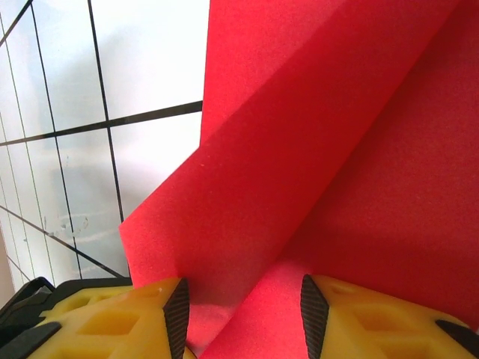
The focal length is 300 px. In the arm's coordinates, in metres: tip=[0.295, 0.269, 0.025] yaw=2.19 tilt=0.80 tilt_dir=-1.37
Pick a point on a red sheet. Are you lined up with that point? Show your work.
Red sheet: pixel (292, 105)
Going straight down, the gripper lands at: (248, 290)
Gap right in the image ≈ 0.015 m
Gap up in the image ≈ 0.057 m
Image right, in the arm's axes = (cos(yaw), sin(yaw)) = (cos(2.19), sin(2.19)) = (-0.580, 0.814)
Image up, in the arm's axes = (-sin(yaw), cos(yaw)) = (-0.814, -0.580)
Move = gap right × image right + gap up × image up = 0.015 × (-0.580, 0.814) + 0.057 × (-0.814, -0.580) = (-0.055, -0.021) m
Goal = tip + move = (0.295, 0.269) + (-0.055, -0.021) = (0.240, 0.248) m
Length of the move = √((-0.055)² + (-0.021)²) = 0.059 m
Lined up (within 0.02 m)? 0.059 ≥ 0.02, so no
